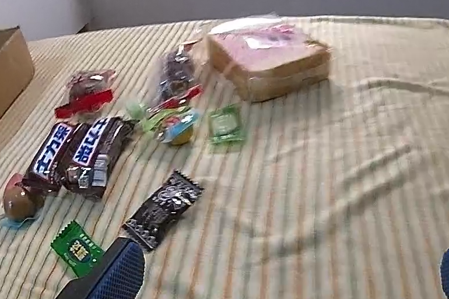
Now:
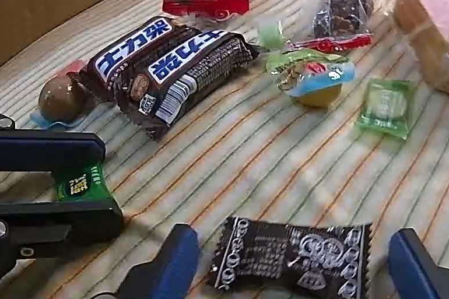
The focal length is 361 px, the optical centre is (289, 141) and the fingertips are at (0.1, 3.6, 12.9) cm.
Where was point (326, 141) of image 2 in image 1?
[197, 160]
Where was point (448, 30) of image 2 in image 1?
[245, 63]
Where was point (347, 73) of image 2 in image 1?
[193, 115]
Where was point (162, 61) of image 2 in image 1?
[79, 151]
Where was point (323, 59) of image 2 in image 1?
[176, 113]
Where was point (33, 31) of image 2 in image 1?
out of view
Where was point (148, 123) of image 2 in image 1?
[91, 192]
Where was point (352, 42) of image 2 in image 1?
[189, 95]
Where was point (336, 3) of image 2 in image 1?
[169, 72]
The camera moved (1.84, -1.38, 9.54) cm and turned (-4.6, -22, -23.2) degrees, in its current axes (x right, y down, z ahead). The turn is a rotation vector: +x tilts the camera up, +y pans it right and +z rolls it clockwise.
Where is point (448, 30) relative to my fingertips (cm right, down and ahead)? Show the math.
Match in image 1: (245, 63)
Lens distortion: too large to triangulate
Estimated depth ≈ 17.1 cm
Right of the camera ≈ 8.4 cm
Down from the camera ≈ -5.9 cm
Offset = (right, down, depth) - fingertips = (8.4, -5.9, 17.1) - (0.1, 3.6, 12.9) = (8.3, -9.5, 4.2) cm
Would the fingertips close on that exact spot? no
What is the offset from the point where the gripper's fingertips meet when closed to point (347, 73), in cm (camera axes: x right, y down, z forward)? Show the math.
Match in image 1: (193, 115)
Lens distortion: small
Without the rotation = (193, 115) rotated by (4.6, 22, 23.2) degrees = (354, 79)
Disparity in x = 354 - 347 = 7 px, too small to triangulate
Estimated depth ≈ 16.4 cm
Right of the camera = (x - centre x) × depth / focal length = (347 - 289) × 16.4 / 361 = 2.6 cm
Down from the camera = (y - centre y) × depth / focal length = (73 - 141) × 16.4 / 361 = -3.1 cm
Offset = (right, down, depth) - fingertips = (2.6, -3.1, 16.4) - (0.1, 3.6, 12.9) = (2.5, -6.7, 3.5) cm
Would the fingertips close on that exact spot? no
